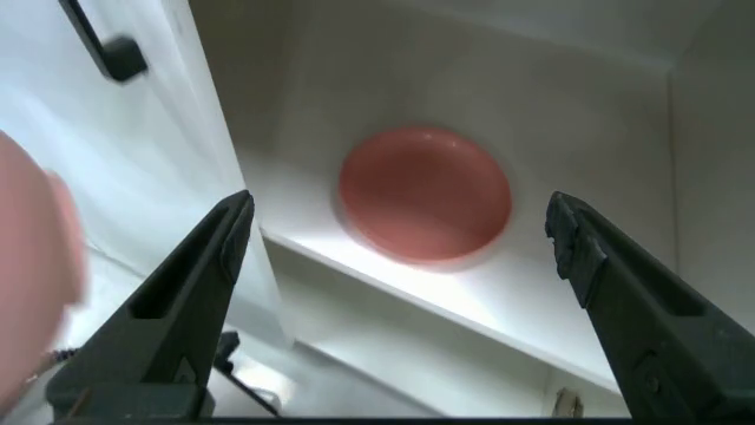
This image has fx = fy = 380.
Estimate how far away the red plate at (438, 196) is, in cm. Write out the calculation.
Actual size ≈ 15.8 cm
Edge pixels: (337, 196), (511, 196)
Size in the image = 511 - 337 = 174 px
Depth = focal length × actual size / size in the image = 380 × 15.8 / 174 = 34.5 cm
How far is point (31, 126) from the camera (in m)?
0.36
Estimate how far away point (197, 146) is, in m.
0.26
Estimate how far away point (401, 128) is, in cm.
40.2
